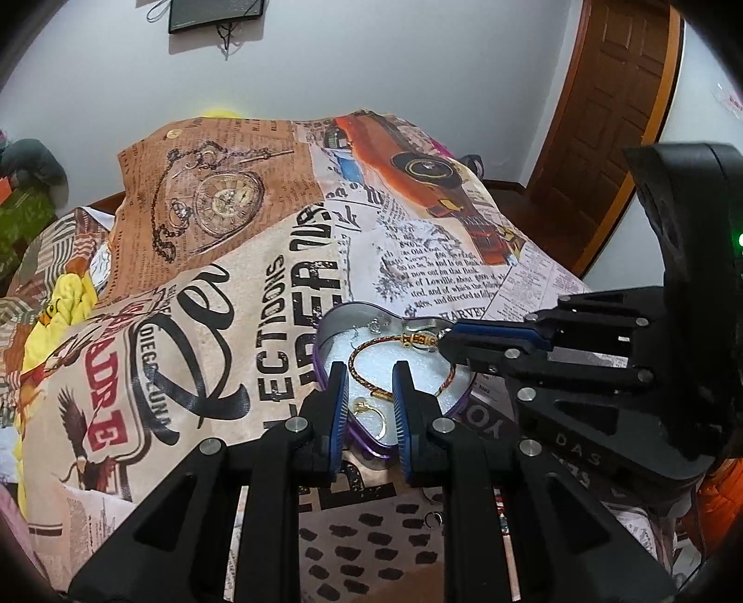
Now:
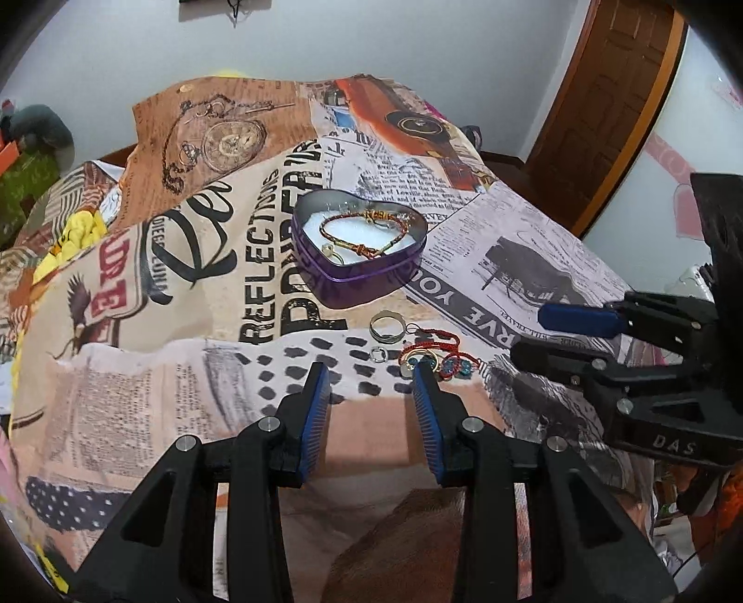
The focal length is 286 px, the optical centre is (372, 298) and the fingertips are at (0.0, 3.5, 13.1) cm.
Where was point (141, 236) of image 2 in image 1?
[129, 350]
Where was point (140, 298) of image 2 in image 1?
[142, 436]
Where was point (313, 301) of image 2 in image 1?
[352, 462]
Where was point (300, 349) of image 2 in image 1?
[348, 528]
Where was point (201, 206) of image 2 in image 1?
[195, 306]
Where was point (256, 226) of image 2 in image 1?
[266, 350]
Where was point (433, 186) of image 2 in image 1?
[465, 266]
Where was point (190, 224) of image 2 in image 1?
[185, 335]
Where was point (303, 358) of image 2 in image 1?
[352, 538]
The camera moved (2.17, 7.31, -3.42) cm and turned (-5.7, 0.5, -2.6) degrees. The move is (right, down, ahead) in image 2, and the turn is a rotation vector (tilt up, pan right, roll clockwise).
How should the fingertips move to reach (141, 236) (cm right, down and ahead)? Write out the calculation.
Match in image 1: (129, 350)
Lens distortion: too large to triangulate
Estimated depth ≈ 19.2 cm
Right of the camera ≈ -21.0 cm
Down from the camera ≈ -5.7 cm
From the fingertips = (right, down, depth) - fingertips = (-21.0, -5.7, 19.2) - (0.0, 3.5, 13.1) = (-21.0, -9.2, 6.1) cm
Between the fingers? no
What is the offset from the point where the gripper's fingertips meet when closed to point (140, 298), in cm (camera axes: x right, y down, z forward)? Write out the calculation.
Match in image 1: (142, 436)
Lens distortion: too large to triangulate
Estimated depth ≈ 17.2 cm
Right of the camera ≈ -18.4 cm
Down from the camera ≈ 0.0 cm
From the fingertips = (right, down, depth) - fingertips = (-18.4, 0.0, 17.2) - (0.0, 3.5, 13.1) = (-18.4, -3.5, 4.1) cm
Between the fingers? no
